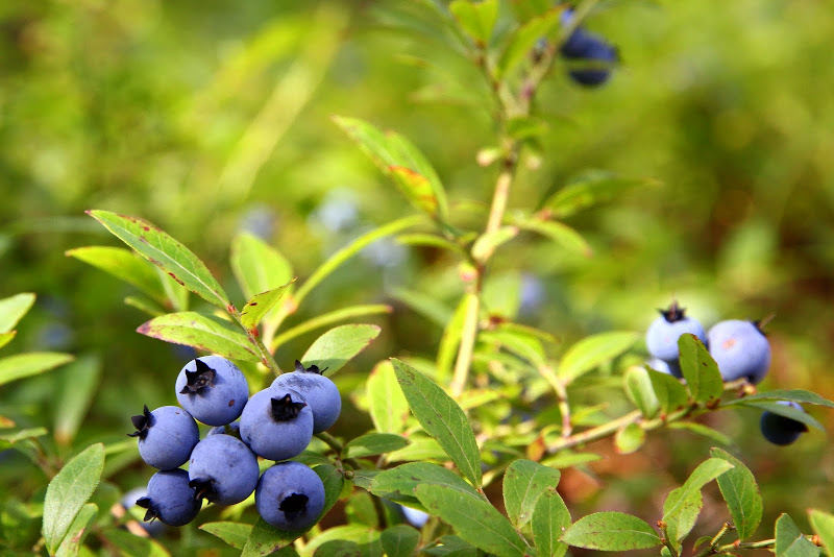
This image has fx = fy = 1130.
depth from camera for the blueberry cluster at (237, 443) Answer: 12.9 centimetres
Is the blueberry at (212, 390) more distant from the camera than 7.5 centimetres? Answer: yes
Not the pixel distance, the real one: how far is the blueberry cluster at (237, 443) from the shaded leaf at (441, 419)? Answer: 2.5 centimetres
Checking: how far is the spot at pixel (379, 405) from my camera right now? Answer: 16.6 centimetres
